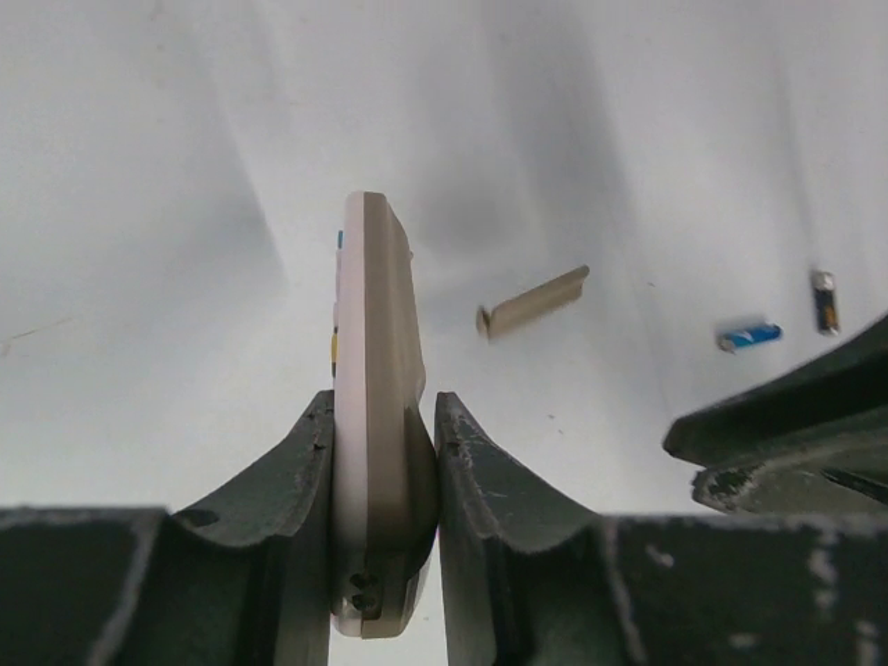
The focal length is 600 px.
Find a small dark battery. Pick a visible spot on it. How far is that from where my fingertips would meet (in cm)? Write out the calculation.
Where the fingertips would meet: at (393, 410), depth ≈ 14.9 cm
Small dark battery: at (822, 278), depth ≈ 38.9 cm
Forward = object depth - fingertip depth = 38.9 - 14.9 = 24.0 cm
Right of the fingertips ≈ 27.9 cm
Down from the fingertips ≈ -5.6 cm
Total distance = √(forward² + right² + down²) = √(24.0² + 27.9² + (-5.6)²) = 37.2 cm
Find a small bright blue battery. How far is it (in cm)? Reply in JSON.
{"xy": [740, 339], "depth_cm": 36.8}
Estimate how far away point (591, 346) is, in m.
0.341
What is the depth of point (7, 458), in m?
0.251
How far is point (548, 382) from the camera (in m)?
0.334
